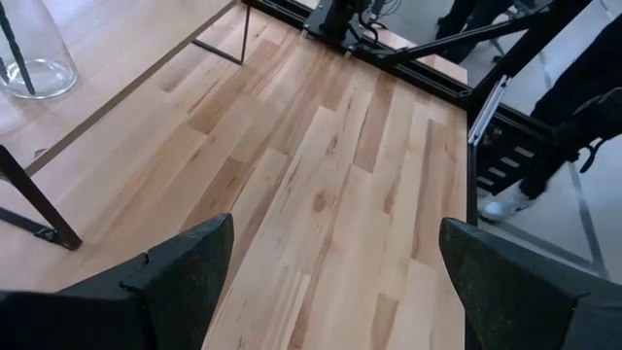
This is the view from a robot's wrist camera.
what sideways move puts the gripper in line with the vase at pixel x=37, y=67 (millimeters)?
It comes to 239 millimeters left.
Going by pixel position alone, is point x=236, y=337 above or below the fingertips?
In the camera image, point x=236, y=337 is below the fingertips.
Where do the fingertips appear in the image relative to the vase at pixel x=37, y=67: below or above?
In the image, the fingertips are below the vase at pixel x=37, y=67.
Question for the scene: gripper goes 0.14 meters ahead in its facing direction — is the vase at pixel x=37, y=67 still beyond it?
Yep.
